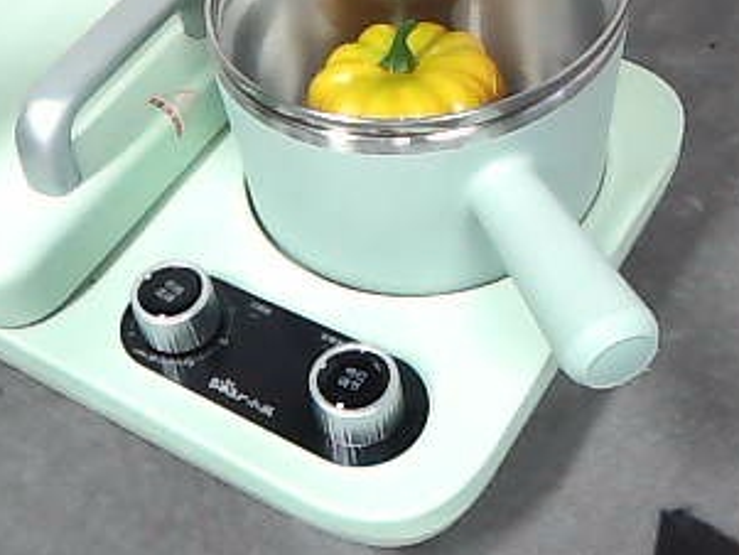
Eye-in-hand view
### Please tell me the depth of the yellow pumpkin seen at (403, 72) as seen from the camera. I need it in mm.
445 mm

### Work out how far the spot at (533, 489) is from the camera's viewpoint. I need it in mm.
444 mm

### ok so the spot at (720, 1) and the spot at (408, 318), which one is further away from the camera in this shot
the spot at (720, 1)

### How far off is the spot at (482, 411) from whoever took this picture, in mm?
407 mm

### Guess how far the spot at (317, 42) is from the lens. I need it in mm.
456 mm

